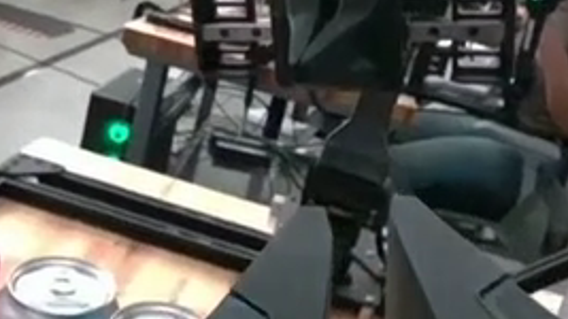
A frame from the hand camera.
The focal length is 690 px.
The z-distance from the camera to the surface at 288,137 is three hundred fourteen centimetres.
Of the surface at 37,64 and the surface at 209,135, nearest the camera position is the surface at 209,135.
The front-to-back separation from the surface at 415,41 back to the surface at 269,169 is two hundred fifty-two centimetres.
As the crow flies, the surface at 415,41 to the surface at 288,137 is two hundred seventy-five centimetres.
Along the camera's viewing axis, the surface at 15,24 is four hundred sixty-two centimetres out.
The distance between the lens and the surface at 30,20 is four hundred seventy-nine centimetres.
